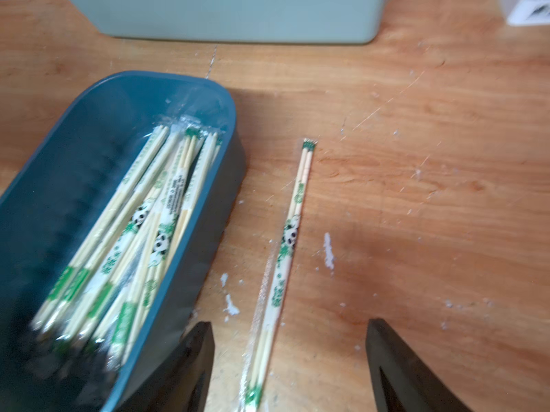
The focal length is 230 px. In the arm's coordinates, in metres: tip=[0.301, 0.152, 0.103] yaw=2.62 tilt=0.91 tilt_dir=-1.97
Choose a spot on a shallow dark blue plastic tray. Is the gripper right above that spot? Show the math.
Shallow dark blue plastic tray: pixel (25, 242)
Where the gripper would land: (308, 324)
Offset right in the image ~ -0.235 m
Offset up in the image ~ 0.056 m
Image right, in the arm's axes = (cos(yaw), sin(yaw)) = (cos(2.62), sin(2.62)) = (-0.867, 0.498)
Image up, in the arm's axes = (-sin(yaw), cos(yaw)) = (-0.498, -0.867)
Move = offset right * image right + offset up * image up = -0.235 * (-0.867, 0.498) + 0.056 * (-0.498, -0.867) = (0.176, -0.166) m
Goal = tip + move = (0.301, 0.152) + (0.176, -0.166) = (0.477, -0.014) m
Distance to move = sqrt(0.176**2 + (-0.166)**2) = 0.242 m
Lined up (within 0.02 m)? 0.242 >= 0.02, so no
